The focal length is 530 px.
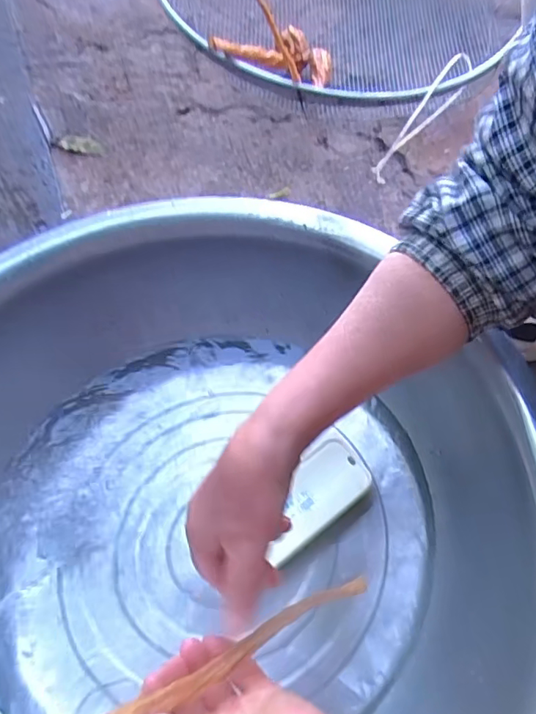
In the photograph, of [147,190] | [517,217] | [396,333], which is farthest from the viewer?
[147,190]

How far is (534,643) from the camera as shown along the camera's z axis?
362mm

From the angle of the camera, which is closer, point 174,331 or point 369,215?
point 174,331

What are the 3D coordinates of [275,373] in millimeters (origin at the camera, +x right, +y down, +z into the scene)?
(16, 19, 577)

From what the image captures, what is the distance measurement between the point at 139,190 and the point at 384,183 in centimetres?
32.1

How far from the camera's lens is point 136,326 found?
22.35 inches

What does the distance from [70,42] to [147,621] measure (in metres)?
0.817

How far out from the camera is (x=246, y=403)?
572 mm

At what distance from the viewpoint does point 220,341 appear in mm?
584

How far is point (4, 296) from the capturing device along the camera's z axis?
1.669 ft

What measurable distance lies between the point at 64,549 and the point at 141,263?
27.0 centimetres

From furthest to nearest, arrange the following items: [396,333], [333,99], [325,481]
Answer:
[333,99]
[325,481]
[396,333]

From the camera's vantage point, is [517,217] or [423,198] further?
[423,198]

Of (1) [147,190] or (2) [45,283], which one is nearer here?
(2) [45,283]

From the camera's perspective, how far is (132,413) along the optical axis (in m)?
0.575

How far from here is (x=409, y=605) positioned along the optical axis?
0.460 meters

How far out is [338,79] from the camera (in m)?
0.754

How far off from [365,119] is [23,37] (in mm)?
528

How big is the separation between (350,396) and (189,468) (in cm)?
29.0

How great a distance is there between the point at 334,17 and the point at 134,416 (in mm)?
677

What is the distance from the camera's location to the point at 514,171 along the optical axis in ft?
0.802

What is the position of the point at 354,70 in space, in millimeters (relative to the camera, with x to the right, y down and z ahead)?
(135, -414, 772)

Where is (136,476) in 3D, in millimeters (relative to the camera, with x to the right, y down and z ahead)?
(-120, 120, 552)
